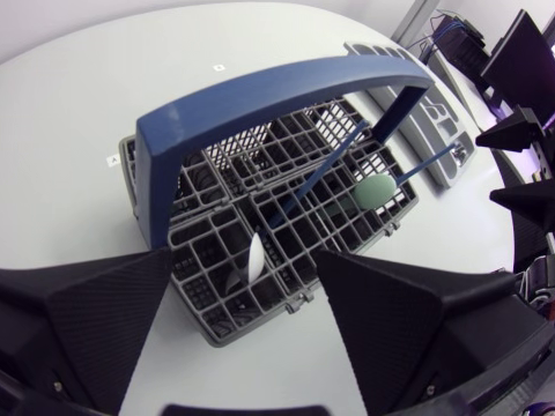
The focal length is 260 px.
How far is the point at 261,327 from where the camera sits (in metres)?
0.250

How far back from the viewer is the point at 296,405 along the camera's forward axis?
0.737 feet

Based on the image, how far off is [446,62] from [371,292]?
4.596 ft

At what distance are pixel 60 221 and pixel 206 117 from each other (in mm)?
261

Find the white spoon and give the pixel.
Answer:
[254, 257]

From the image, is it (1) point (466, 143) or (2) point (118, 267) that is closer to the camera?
(2) point (118, 267)

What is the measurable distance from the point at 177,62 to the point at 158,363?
423 mm

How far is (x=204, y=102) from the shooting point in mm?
72

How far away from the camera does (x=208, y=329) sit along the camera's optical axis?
126 millimetres

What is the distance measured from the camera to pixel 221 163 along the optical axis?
0.574 feet

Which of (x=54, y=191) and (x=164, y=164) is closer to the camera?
(x=164, y=164)

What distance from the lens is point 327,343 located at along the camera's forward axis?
26.4 centimetres

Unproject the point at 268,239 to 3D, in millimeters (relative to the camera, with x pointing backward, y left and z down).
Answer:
(-169, 5, 21)

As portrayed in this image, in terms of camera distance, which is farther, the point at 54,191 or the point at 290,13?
the point at 290,13

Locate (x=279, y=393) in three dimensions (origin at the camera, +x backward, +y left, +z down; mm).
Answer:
(-225, -8, 195)

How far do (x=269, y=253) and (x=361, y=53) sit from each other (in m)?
0.534

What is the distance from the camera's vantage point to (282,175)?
180mm

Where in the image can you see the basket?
(267, 94)

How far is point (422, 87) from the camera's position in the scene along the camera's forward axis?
0.151 m
